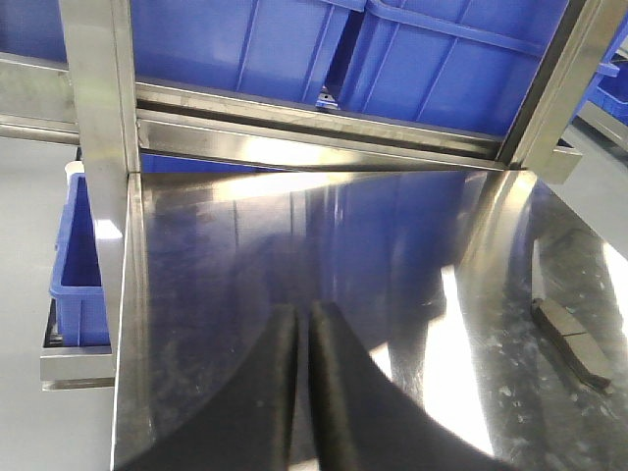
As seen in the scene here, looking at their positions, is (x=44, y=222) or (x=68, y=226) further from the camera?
(x=44, y=222)

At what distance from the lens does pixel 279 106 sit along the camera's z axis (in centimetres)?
66.7

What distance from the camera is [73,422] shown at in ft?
3.800

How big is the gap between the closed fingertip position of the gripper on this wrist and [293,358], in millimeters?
33

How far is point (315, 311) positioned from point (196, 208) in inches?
19.15

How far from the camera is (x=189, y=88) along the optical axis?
0.629 metres

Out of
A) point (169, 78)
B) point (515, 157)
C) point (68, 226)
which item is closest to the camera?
point (169, 78)

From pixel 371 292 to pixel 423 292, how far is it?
59mm

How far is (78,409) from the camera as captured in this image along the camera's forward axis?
118.5cm

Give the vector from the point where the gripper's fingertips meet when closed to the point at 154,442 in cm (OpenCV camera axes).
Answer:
(-10.7, 13.5, 23.3)

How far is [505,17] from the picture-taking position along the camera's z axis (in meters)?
0.716

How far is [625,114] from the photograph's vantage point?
9.016 feet

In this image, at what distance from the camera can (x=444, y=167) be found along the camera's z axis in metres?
0.762

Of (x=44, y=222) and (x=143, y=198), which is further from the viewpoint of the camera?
(x=44, y=222)

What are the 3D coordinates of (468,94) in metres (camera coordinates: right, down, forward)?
(0.269, -0.193, 0.786)

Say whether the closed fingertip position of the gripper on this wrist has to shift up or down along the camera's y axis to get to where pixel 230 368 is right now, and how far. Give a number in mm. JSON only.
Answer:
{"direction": "down", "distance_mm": 101}

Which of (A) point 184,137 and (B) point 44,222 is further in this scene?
(B) point 44,222

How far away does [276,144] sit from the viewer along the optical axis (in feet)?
2.153

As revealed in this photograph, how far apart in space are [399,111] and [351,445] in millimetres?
756

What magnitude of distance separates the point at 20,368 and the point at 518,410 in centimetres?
125.3

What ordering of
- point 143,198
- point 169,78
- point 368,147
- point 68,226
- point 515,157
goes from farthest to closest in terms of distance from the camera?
1. point 68,226
2. point 515,157
3. point 368,147
4. point 169,78
5. point 143,198

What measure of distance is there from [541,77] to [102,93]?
59.3 centimetres

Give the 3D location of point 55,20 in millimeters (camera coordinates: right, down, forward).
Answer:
(-286, -225, 564)

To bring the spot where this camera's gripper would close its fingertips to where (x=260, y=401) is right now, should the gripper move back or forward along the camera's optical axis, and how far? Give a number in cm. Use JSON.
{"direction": "back", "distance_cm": 4.6}

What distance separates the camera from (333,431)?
69mm

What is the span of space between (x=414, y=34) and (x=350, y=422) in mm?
708

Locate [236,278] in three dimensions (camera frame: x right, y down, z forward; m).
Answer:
(-0.067, 0.066, 0.495)
